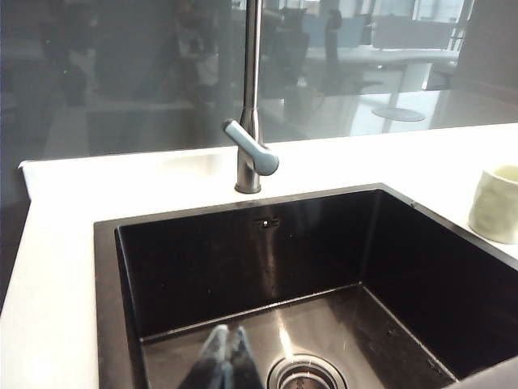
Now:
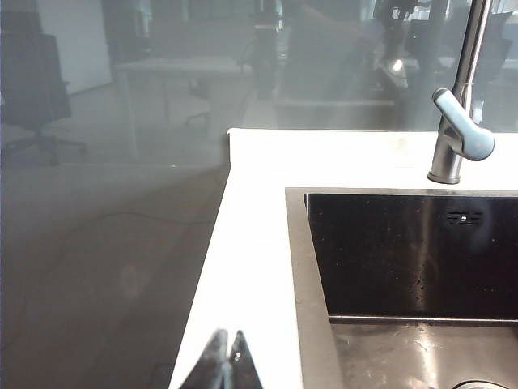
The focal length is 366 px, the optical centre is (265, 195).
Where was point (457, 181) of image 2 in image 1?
[259, 190]
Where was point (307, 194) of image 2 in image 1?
[118, 227]
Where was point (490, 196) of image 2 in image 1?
[282, 201]
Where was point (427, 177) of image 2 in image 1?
[235, 188]
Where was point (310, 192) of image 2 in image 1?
[121, 224]
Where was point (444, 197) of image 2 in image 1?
[247, 208]
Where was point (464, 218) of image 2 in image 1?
[265, 223]
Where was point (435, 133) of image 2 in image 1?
[236, 147]
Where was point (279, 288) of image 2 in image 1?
[82, 352]
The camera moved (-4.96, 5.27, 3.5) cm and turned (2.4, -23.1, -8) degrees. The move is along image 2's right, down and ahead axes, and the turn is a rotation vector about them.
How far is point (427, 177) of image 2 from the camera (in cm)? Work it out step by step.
Same point in image 1: (235, 188)
Lens distortion: small
With the camera's turn undone = (235, 188) rotated by (-2.4, 23.1, 8) degrees = (387, 210)
Parallax in x = 387 − 427 = -40 px
Pixels from centre = 387 − 265 = 122 px
Depth = (focal length × move right − pixels from centre × move ahead) ÷ parallax = (366 × (-4.96) − 122 × 3.5) ÷ (-40) = (-1815.36 − 427) ÷ (-40) = -2242.36 ÷ (-40) = 56.1 cm
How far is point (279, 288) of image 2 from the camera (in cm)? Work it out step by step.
Same point in image 1: (82, 352)
Lens distortion: small
With the camera's turn undone = (82, 352) rotated by (-2.4, 23.1, 8) degrees = (223, 336)
Parallax in x = 223 − 279 = -56 px
Pixels from centre = 223 − 265 = -42 px
Depth = (focal length × move right − pixels from centre × move ahead) ÷ parallax = (366 × (-4.96) − (-42) × 3.5) ÷ (-56) = (-1815.36 − (-147)) ÷ (-56) = -1668.36 ÷ (-56) = 29.8 cm
